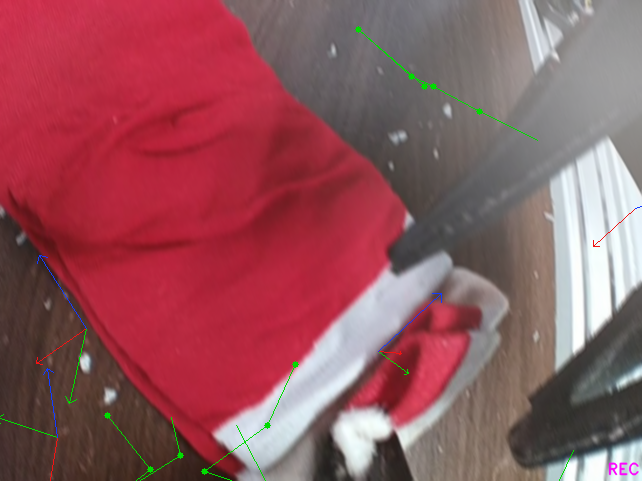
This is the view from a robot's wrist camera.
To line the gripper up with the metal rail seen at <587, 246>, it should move 11.5 centimetres to the right and 1.1 centimetres up.
